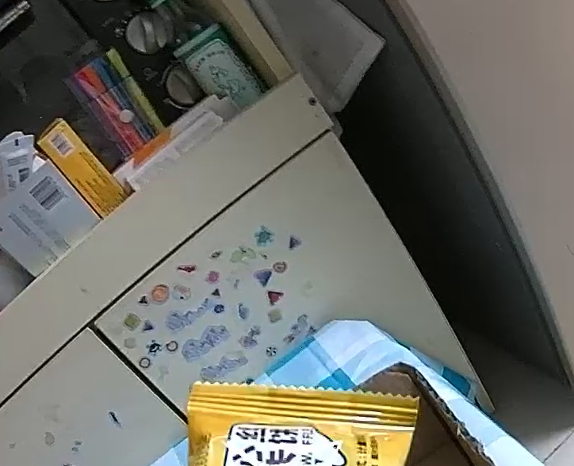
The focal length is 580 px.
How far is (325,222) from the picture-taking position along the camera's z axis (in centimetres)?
52.5

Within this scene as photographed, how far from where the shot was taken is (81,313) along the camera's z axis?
1.530 ft

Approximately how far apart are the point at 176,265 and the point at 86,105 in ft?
0.565

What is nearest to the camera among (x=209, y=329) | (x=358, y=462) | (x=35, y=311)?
(x=358, y=462)

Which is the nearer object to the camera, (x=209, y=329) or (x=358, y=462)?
(x=358, y=462)

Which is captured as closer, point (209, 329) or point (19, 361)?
point (19, 361)

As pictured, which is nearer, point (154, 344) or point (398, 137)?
point (154, 344)

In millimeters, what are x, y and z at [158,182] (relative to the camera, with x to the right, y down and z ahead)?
(-103, -43, 471)

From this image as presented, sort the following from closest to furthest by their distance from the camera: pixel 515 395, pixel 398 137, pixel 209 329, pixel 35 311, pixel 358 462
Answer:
pixel 358 462
pixel 35 311
pixel 209 329
pixel 398 137
pixel 515 395

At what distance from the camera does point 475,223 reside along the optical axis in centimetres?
56.9

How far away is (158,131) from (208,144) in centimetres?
8.4

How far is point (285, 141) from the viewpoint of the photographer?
0.497m

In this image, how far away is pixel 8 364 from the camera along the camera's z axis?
0.451m

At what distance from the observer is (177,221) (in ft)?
1.579

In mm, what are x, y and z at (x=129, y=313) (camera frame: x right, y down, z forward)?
(-132, 65, 480)

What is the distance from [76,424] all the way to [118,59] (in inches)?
12.99

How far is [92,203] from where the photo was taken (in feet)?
1.537

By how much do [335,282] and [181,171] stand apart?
0.572 ft

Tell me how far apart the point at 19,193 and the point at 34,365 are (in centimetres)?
14.8

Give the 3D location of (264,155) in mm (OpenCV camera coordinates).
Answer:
(-19, -65, 494)

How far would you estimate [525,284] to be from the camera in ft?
1.787

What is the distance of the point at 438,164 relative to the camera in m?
0.555
